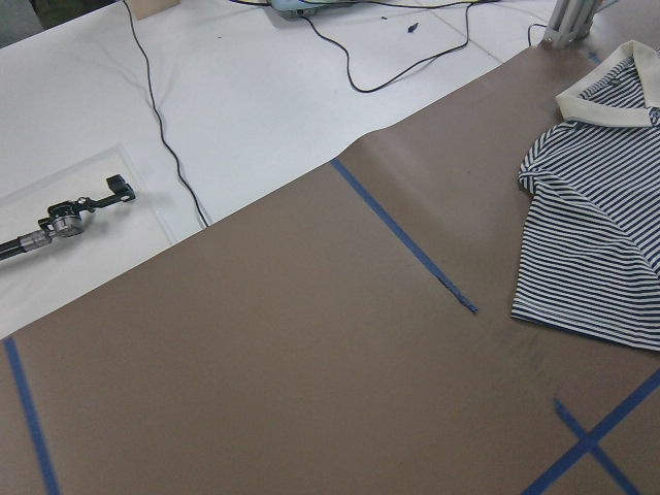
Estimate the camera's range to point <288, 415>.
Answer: Approximately 44.2 centimeters.
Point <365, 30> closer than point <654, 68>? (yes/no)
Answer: no
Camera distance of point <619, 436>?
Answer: 41.9 centimeters.
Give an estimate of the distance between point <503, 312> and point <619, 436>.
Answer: 14.3 centimeters
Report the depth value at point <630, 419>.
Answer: 42.6 centimeters.
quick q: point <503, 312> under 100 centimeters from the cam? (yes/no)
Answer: yes
